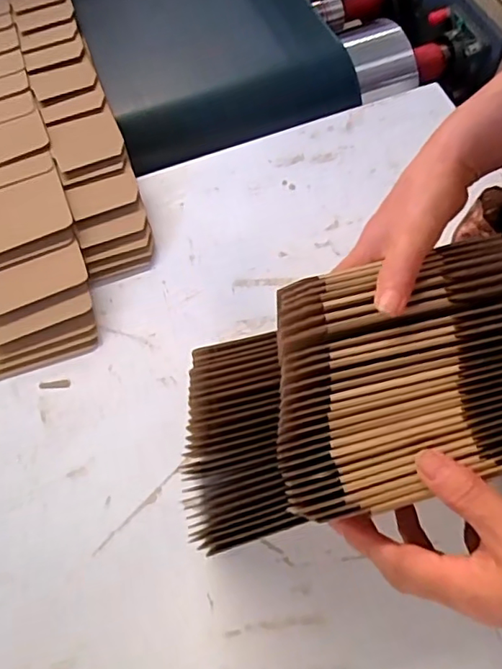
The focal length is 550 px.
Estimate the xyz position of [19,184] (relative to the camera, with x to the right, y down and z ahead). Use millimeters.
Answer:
(-271, -177, 615)

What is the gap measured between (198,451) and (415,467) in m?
0.167

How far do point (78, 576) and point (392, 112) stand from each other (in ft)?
2.088

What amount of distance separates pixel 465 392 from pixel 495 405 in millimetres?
19

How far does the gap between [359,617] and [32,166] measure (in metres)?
0.573

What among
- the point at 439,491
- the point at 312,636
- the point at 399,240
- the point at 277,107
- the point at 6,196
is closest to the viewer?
the point at 439,491

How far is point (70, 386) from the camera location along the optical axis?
570 mm

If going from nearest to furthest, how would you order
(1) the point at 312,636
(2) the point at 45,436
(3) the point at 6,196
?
1. (1) the point at 312,636
2. (2) the point at 45,436
3. (3) the point at 6,196

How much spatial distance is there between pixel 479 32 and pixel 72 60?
59.4 centimetres

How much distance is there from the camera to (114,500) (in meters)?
0.531

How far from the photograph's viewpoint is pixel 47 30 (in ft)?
2.342

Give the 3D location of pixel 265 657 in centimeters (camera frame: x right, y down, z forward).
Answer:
(1.1, 26.4, 48.5)

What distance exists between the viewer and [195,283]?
2.000 feet

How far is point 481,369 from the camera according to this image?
1.168 feet

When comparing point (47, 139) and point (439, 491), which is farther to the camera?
point (47, 139)

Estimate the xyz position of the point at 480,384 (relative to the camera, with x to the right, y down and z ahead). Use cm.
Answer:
(14.3, 3.0, 35.2)

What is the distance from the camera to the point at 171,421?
55.2cm

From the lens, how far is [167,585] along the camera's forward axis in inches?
19.93

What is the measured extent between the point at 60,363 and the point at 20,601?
216 millimetres

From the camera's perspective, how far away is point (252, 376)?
1.475ft

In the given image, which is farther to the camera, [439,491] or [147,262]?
[147,262]

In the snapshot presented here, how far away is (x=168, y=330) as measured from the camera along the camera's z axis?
589mm
